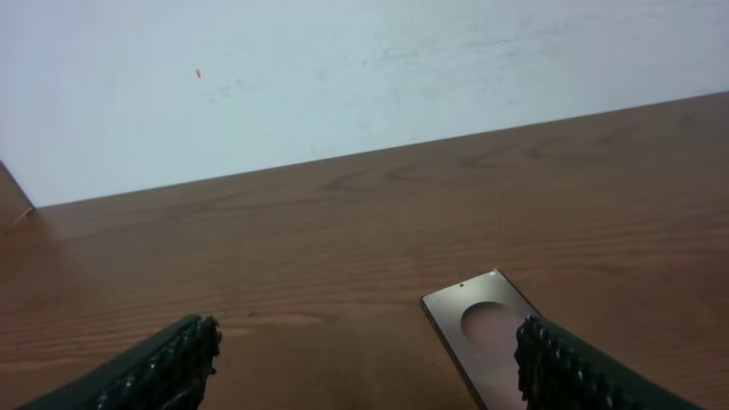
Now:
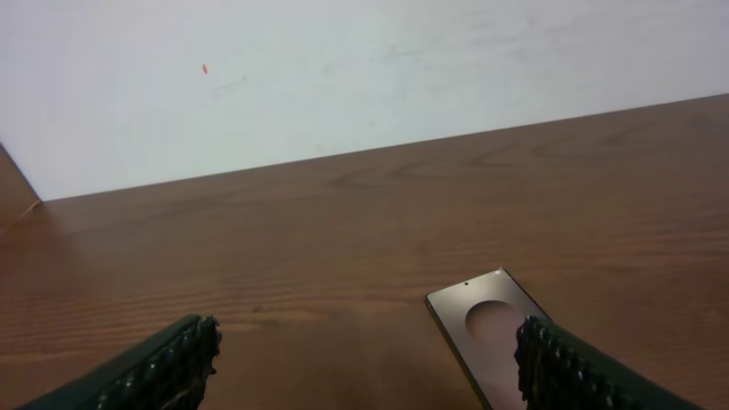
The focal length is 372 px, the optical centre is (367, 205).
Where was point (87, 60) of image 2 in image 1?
[79, 66]
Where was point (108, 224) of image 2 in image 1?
[102, 230]
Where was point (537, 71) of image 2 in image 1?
[529, 72]
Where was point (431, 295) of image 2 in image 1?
[426, 297]
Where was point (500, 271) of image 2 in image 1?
[495, 272]
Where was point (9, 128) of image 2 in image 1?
[1, 134]
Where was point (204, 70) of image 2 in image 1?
[197, 74]
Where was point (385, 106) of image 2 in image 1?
[379, 109]
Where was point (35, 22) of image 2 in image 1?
[27, 27]
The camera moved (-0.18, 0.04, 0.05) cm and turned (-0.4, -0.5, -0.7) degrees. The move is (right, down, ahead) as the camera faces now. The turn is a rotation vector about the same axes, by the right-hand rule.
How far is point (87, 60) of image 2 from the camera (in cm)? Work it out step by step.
In image 1: (79, 66)
Lens distortion: small
Corrected for the turn = (79, 66) rotated by (0.4, 0.5, 0.7) degrees = (85, 60)
Disparity in x = 85 − 87 = -2 px, too small to triangulate
Depth ≈ 52.3 cm
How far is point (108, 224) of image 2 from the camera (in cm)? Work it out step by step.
In image 1: (102, 230)
Lens distortion: small
Corrected for the turn = (102, 230) rotated by (0.4, 0.5, 0.7) degrees = (107, 224)
Disparity in x = 107 − 108 = -1 px, too small to triangulate
Depth ≈ 52.0 cm
